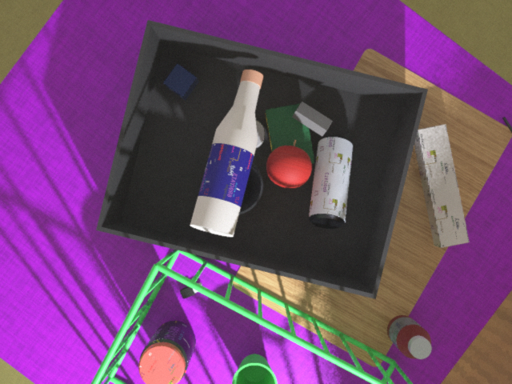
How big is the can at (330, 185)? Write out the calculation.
Real span ≈ 13.9 cm
Endpoints: (325, 228), (336, 136)
Span in pixels = √((336 − 325)² + (228 − 136)²) = 93 px
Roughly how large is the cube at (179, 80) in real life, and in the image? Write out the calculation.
Real span ≈ 4.2 cm
Endpoints: (169, 73), (192, 89)
Span in pixels = √((192 − 169)² + (89 − 73)²) = 28 px
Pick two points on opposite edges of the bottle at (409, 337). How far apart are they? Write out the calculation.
Real span ≈ 4.6 cm
Endpoints: (398, 349), (420, 326)
Span in pixels = √((420 − 398)² + (349 − 326)²) = 32 px
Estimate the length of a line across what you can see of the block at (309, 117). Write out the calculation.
Real span ≈ 5.5 cm
Endpoints: (296, 109), (327, 128)
Span in pixels = √((327 − 296)² + (128 − 109)²) = 36 px
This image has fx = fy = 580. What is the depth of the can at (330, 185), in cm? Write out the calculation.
Distance from the camera = focal length × real span ÷ span in pixels = 580 × 13.9 ÷ 93 = 86.7 cm
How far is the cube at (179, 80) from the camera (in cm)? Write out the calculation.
Distance from the camera = focal length × real span ÷ span in pixels = 580 × 4.2 ÷ 28 = 87.0 cm
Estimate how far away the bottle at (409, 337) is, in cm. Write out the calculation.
Distance from the camera = focal length × real span ÷ span in pixels = 580 × 4.6 ÷ 32 = 83.4 cm
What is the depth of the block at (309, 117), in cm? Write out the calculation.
Distance from the camera = focal length × real span ÷ span in pixels = 580 × 5.5 ÷ 36 = 88.6 cm
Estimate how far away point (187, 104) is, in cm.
92.0
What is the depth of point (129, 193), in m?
0.921
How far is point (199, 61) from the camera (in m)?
0.920
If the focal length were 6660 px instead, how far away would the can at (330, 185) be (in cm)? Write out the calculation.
Distance from the camera = focal length × real span ÷ span in pixels = 6660 × 13.9 ÷ 93 = 995.4 cm
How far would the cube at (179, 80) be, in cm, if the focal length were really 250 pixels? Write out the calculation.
Distance from the camera = focal length × real span ÷ span in pixels = 250 × 4.2 ÷ 28 = 37.5 cm
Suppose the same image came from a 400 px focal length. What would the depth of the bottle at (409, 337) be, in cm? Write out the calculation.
Distance from the camera = focal length × real span ÷ span in pixels = 400 × 4.6 ÷ 32 = 57.5 cm
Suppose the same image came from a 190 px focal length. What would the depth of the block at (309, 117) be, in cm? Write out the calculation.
Distance from the camera = focal length × real span ÷ span in pixels = 190 × 5.5 ÷ 36 = 29.0 cm
